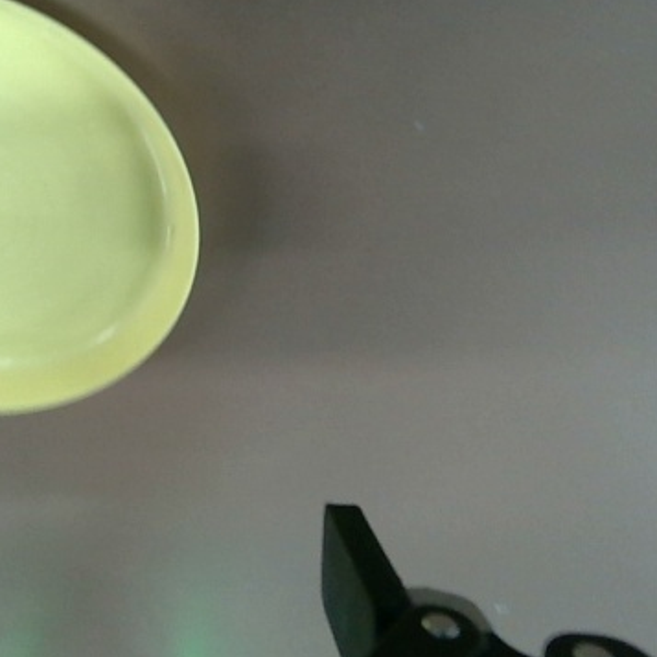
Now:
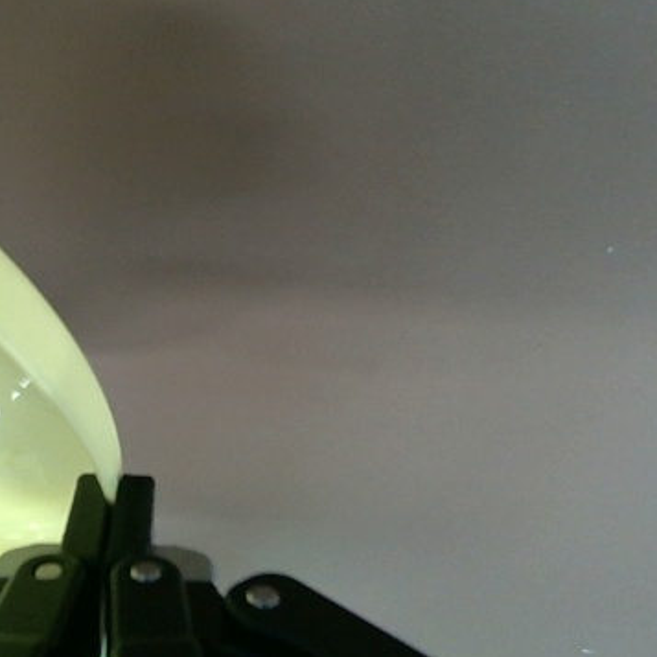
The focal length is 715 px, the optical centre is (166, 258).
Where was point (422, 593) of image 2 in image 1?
[311, 563]
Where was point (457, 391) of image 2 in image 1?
[291, 317]
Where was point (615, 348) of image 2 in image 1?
[447, 248]
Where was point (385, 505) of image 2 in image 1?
[247, 463]
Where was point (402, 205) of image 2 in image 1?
[178, 94]
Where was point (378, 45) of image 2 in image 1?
out of view
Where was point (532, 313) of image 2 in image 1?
[350, 214]
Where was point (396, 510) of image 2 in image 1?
[260, 468]
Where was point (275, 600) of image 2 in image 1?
on the gripper
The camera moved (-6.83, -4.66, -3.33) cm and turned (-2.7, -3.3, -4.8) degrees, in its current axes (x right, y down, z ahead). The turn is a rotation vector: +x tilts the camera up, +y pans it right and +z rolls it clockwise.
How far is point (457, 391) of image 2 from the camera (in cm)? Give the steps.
Match in image 1: (291, 317)
Lens distortion: small
Without the rotation = (291, 317) rotated by (2.7, 3.3, 4.8) degrees = (329, 296)
Disparity in x = 329 - 457 = -128 px
Pixels from centre = 329 - 166 = 163 px
Depth = (focal length · move right - pixels from centre · move ahead) / disparity = (715 · (-6.83) - 163 · (-3.33)) / (-128) = (-4883.45 - (-542.79)) / (-128) = -4340.66 / (-128) = 33.9 cm
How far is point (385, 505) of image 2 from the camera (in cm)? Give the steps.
Match in image 1: (247, 463)
Lens distortion: small
Without the rotation = (247, 463) rotated by (2.7, 3.3, 4.8) degrees = (272, 436)
Disparity in x = 272 - 385 = -113 px
Pixels from centre = 272 - 166 = 106 px
Depth = (focal length · move right - pixels from centre · move ahead) / disparity = (715 · (-6.83) - 106 · (-3.33)) / (-113) = (-4883.45 - (-352.98)) / (-113) = -4530.47 / (-113) = 40.1 cm
